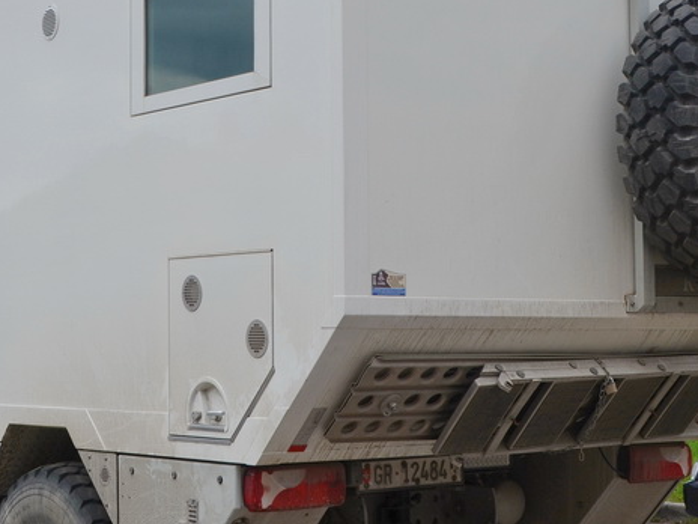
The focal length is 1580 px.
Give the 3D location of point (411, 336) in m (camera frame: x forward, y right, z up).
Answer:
(5.69, 0.22, -0.27)

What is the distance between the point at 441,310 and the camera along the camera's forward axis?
5.75 meters

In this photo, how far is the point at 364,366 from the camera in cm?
567

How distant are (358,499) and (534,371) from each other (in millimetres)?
909

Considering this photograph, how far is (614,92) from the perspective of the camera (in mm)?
6433

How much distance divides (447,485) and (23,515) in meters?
1.85

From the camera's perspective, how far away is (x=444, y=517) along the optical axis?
683 cm

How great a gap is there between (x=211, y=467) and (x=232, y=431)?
19 cm

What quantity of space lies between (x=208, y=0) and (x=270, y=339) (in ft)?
4.58

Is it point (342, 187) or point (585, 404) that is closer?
point (342, 187)

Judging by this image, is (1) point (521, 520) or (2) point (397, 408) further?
(1) point (521, 520)

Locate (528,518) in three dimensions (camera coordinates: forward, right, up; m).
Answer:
(7.58, 0.85, -1.21)

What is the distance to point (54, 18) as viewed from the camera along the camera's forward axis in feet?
22.9

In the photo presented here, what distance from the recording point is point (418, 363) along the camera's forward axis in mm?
5816

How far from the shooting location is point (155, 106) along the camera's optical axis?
6.39m

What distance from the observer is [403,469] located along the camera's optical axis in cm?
632

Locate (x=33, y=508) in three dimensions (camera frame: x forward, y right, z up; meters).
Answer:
(6.83, -1.36, -1.06)

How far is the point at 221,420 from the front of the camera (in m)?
5.94

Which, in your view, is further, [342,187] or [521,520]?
[521,520]

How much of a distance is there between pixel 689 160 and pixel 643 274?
594 millimetres

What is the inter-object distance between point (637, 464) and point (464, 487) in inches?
33.7
